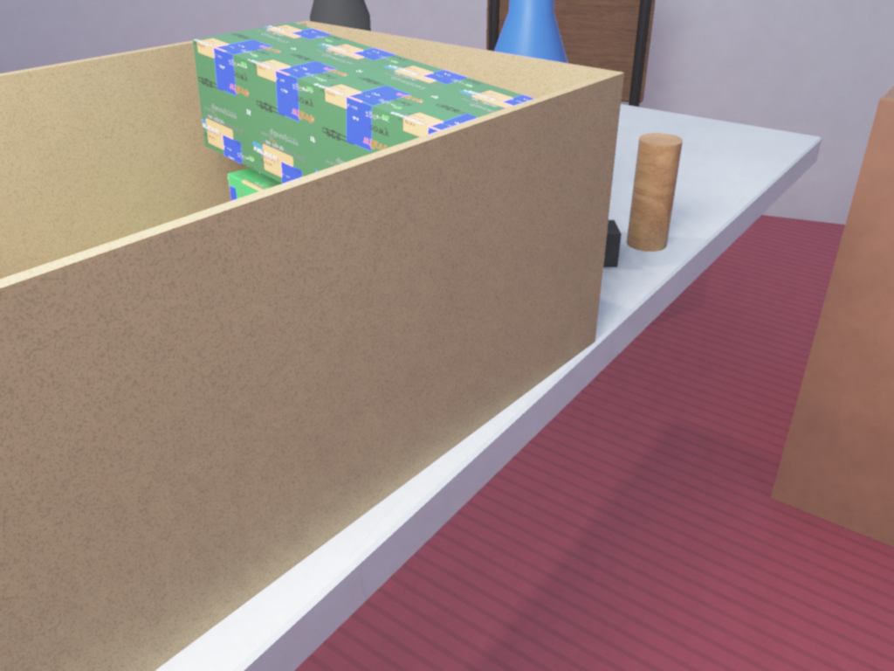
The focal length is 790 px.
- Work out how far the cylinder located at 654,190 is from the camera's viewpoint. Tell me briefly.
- Maybe 60.5 cm.
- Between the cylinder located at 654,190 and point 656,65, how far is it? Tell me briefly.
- About 222.0 cm.
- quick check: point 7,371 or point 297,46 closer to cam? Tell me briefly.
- Should be point 7,371.
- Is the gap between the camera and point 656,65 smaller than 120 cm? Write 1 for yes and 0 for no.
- 0
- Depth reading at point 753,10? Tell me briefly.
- 244.0 cm.
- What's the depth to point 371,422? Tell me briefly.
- That's 35.7 cm.
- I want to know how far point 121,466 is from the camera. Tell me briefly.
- 26.0 cm.
